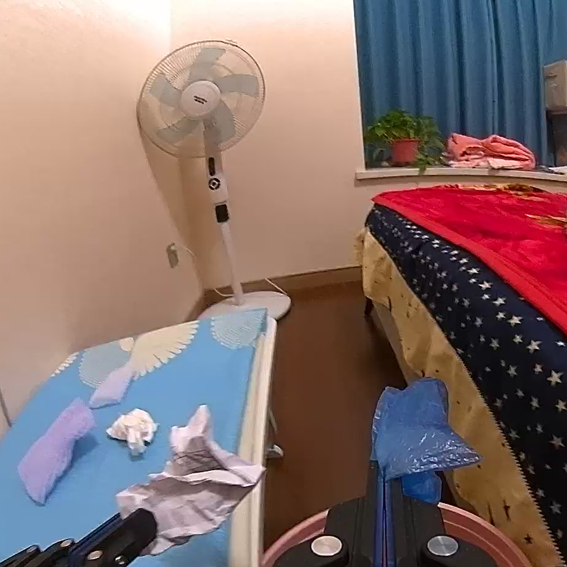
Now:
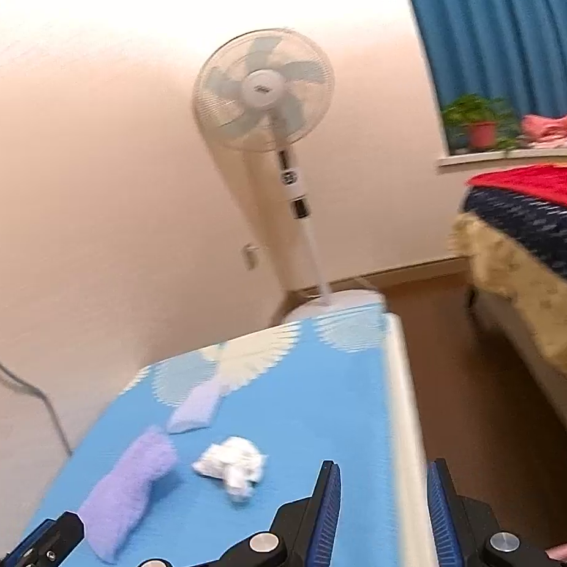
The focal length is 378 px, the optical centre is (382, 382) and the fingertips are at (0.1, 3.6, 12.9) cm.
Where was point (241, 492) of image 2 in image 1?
[137, 448]
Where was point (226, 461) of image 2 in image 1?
[130, 425]
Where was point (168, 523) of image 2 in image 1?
[85, 475]
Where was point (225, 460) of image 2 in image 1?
[129, 424]
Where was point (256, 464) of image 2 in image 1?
[150, 429]
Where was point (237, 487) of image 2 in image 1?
[135, 444]
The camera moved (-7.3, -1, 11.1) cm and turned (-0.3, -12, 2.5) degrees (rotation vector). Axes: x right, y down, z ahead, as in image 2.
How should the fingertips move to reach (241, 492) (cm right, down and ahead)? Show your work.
Same point in image 1: (137, 448)
Lens distortion: too large to triangulate
Estimated depth ≈ 27.5 cm
Right of the camera ≈ -11.2 cm
Down from the camera ≈ 8.7 cm
Offset = (right, down, depth) − fingertips = (-11.2, 8.7, 27.5) − (0.1, 3.6, 12.9) = (-11.3, 5.1, 14.6) cm
Between the fingers? no
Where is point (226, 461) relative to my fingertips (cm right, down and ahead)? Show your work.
Same point in image 1: (130, 425)
Lens distortion: too large to triangulate
Estimated depth ≈ 29.6 cm
Right of the camera ≈ -13.2 cm
Down from the camera ≈ 6.8 cm
Offset = (right, down, depth) − fingertips = (-13.2, 6.8, 29.6) − (0.1, 3.6, 12.9) = (-13.3, 3.2, 16.7) cm
Between the fingers? no
